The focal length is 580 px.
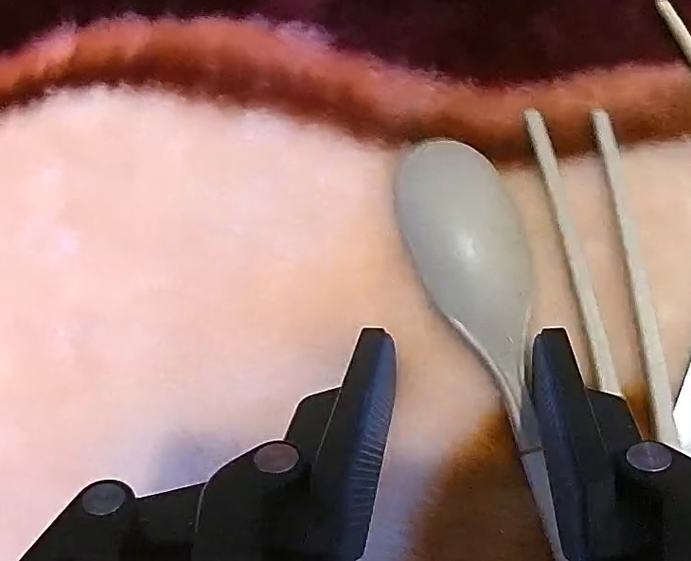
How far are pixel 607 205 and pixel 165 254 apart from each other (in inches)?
4.38

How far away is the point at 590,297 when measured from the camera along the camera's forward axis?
5.05 inches

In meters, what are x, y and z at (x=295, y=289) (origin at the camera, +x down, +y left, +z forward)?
(0.002, 0.012, 0.136)

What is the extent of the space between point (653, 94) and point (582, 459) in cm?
11.5

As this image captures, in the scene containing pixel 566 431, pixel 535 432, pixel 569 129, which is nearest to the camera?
pixel 566 431

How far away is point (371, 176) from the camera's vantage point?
0.14 meters

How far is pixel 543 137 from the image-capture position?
139 mm

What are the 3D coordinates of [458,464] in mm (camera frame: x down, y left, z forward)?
(40, -23, 121)

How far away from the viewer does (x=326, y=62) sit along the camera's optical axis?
0.15m

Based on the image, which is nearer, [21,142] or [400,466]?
[400,466]

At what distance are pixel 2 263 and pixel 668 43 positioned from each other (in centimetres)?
20.7

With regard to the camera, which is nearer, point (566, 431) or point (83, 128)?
point (566, 431)

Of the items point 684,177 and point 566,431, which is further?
point 684,177

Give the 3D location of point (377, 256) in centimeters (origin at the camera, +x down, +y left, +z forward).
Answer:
(-0.5, -0.7, 13.7)

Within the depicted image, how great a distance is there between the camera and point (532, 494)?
117 millimetres

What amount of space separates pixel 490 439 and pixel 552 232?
5.2 cm

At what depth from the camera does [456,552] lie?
0.379ft

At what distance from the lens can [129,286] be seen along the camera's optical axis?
0.14 metres

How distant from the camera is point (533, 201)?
13.7 centimetres

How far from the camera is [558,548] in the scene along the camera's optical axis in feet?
0.37

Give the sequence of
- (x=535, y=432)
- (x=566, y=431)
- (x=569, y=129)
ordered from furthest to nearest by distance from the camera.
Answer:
(x=569, y=129)
(x=535, y=432)
(x=566, y=431)

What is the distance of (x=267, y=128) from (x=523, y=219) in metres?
0.07

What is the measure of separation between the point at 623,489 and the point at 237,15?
156 mm
